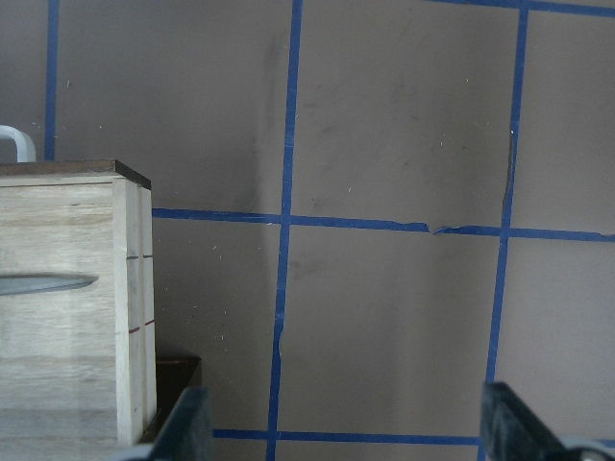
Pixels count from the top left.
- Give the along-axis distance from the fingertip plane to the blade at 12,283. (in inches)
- 7.2 in
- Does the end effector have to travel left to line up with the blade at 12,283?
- Yes
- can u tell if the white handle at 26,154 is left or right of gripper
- Left
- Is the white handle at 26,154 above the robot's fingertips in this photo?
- Yes
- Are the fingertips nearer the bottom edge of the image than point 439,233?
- Yes
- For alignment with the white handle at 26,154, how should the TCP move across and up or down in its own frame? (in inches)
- 8.6 in left, 3.8 in up
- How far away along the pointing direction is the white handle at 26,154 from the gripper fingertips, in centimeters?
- 17.2 cm
